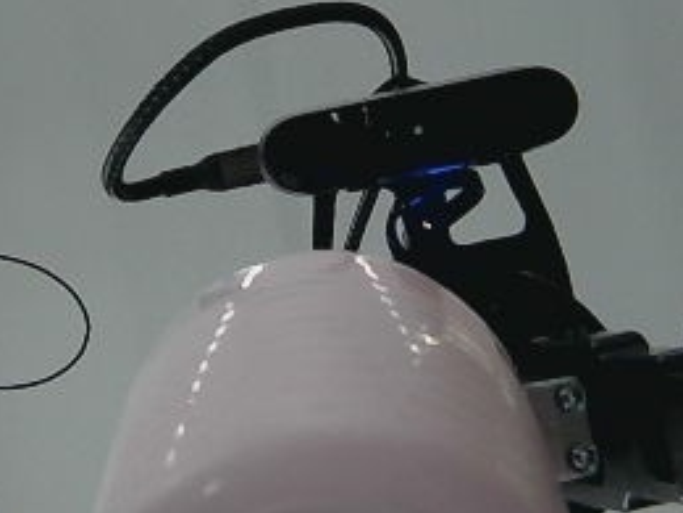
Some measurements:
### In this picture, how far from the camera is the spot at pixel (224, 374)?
Looks like 16.0 cm.

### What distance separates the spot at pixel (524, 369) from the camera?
28.4 cm from the camera.

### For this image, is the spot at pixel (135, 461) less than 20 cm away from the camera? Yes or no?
yes

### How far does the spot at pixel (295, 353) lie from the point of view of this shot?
Close to 16.1 cm.

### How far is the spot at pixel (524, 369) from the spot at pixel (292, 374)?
About 13.9 cm.

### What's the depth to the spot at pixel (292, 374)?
I'd say 15.4 cm.

